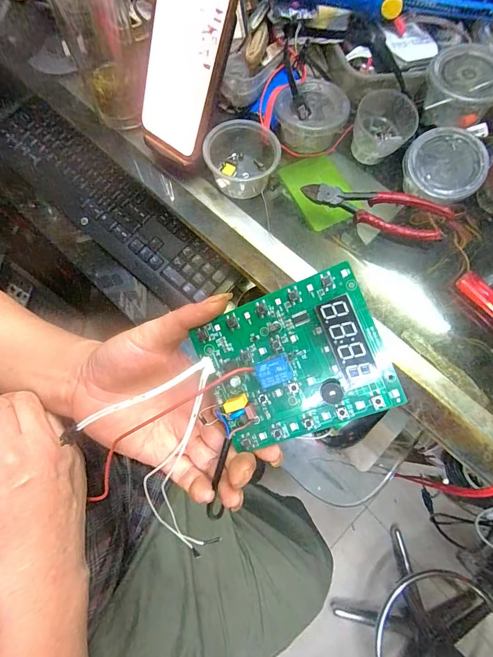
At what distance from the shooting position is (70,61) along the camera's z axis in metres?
0.412

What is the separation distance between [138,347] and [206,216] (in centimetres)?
19.5

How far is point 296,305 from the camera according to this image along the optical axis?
209 millimetres

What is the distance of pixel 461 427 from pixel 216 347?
9.78 inches

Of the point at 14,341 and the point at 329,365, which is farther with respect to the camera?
the point at 14,341

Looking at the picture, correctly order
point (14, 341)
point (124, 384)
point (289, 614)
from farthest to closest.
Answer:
point (289, 614) > point (14, 341) > point (124, 384)

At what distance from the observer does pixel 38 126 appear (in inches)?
20.05

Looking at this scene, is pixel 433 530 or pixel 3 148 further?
pixel 433 530

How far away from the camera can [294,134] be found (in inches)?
14.84

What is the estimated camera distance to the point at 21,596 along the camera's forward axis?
0.695 feet

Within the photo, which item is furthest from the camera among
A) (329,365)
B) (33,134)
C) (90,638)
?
(33,134)

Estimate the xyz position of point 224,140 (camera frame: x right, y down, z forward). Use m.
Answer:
(-0.025, -0.215, 0.382)

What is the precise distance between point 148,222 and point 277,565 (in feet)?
1.694

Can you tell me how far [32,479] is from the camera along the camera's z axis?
0.734ft

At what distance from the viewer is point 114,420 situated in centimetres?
24.7

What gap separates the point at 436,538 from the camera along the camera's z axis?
103.1 centimetres

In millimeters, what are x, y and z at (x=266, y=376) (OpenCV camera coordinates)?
(12, 29, 201)

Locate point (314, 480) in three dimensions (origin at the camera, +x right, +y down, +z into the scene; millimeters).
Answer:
(207, 462, 1016)

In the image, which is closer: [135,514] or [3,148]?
[135,514]

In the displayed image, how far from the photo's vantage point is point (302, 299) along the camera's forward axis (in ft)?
0.683

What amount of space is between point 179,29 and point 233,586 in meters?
0.620

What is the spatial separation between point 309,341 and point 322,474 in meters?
0.934

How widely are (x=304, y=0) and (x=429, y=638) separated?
1.334 m
